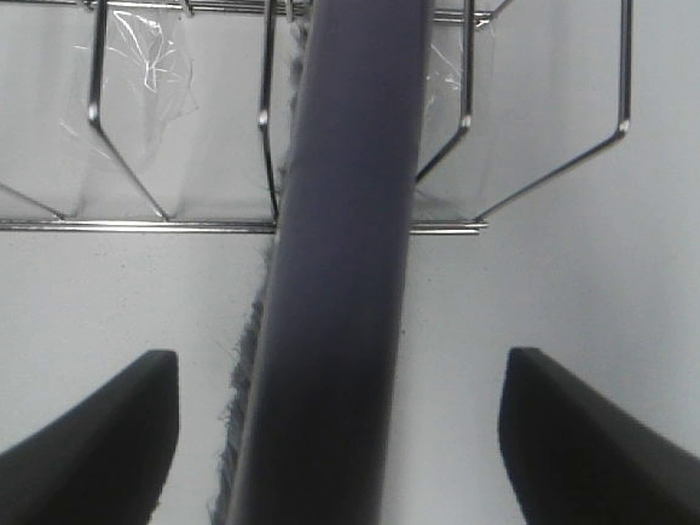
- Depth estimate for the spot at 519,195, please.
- 24.4 cm.
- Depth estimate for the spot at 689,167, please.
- 25.2 cm.
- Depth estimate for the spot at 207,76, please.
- 23.5 cm.
